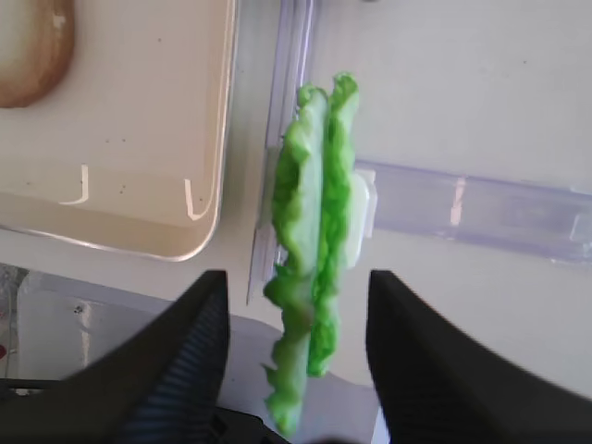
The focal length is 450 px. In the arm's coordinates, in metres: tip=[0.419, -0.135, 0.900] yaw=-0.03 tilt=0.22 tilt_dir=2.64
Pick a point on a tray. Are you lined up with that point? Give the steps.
Tray: pixel (112, 162)
Where the gripper would land: (297, 300)
Error right in the picture ≈ -0.127 m
Error up in the picture ≈ 0.012 m
Picture right, in the arm's axes = (cos(yaw), sin(yaw)) = (cos(-0.03), sin(-0.03)) = (1.000, -0.030)
Picture up, in the arm's axes = (-sin(yaw), cos(yaw)) = (0.030, 1.000)
Move = error right * picture right + error up * picture up = -0.127 * (1.000, -0.030) + 0.012 * (0.030, 1.000) = (-0.127, 0.016) m
Goal = tip + move = (0.419, -0.135) + (-0.127, 0.016) = (0.292, -0.119) m
Length of the move = sqrt((-0.127)^2 + 0.016^2) = 0.128 m
Lined up (within 0.02 m)? 0.128 >= 0.02, so no
